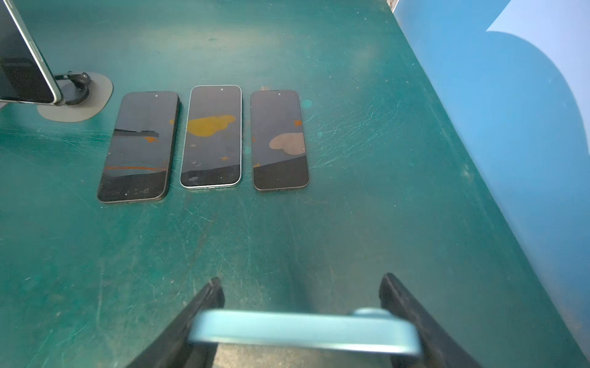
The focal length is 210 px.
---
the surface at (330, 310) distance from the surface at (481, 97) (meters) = 0.381
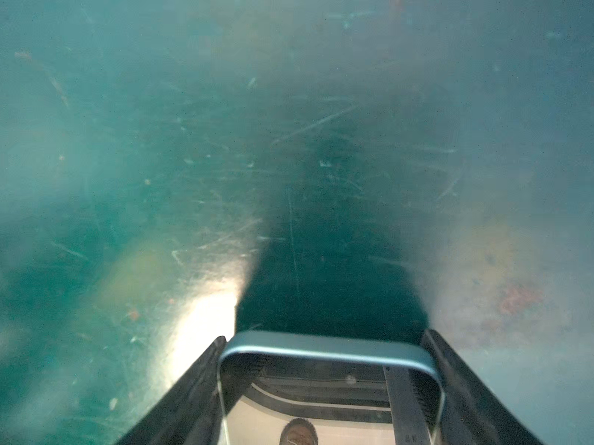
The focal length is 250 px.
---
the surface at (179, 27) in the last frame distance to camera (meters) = 0.079
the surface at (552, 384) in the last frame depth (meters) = 0.090
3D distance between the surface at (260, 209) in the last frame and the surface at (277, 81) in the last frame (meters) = 0.040
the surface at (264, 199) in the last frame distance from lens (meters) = 0.090
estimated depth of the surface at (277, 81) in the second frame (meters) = 0.078
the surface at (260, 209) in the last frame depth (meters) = 0.091
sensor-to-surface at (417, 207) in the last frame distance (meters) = 0.081
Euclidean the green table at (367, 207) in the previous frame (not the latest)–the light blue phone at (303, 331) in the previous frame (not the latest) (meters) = 0.220
